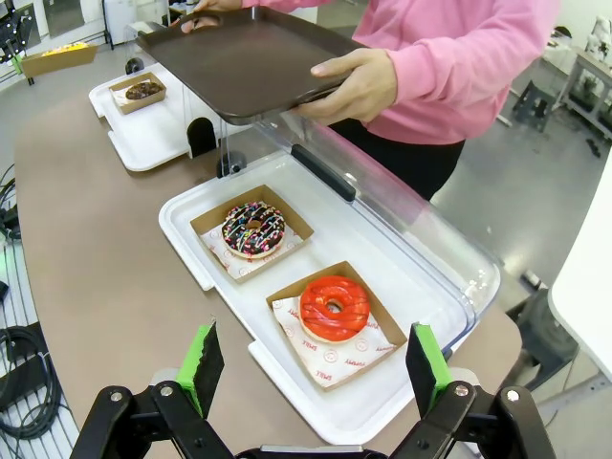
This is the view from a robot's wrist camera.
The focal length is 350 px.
<question>I'm curious how wide the red donut near (335, 305) is. Answer in cm. No need to be exact. Number only.</question>
<answer>9</answer>
<question>How wide does the hand have to open to take the chocolate donut near (253, 227) in cm? No need to be exact. Number only.</question>
<answer>9</answer>
<question>Compute the depth of the chocolate donut near (253, 227) in camera coordinates. Answer in cm. No need to be exact. Number only.</question>
<answer>50</answer>
<question>Looking at this photo, what's the depth of the red donut near (335, 305) in cm? No need to be exact. Number only.</question>
<answer>44</answer>
<question>From the camera, how far is the cardboard box near (213, 217) in cm? No need to be exact. Number only.</question>
<answer>52</answer>
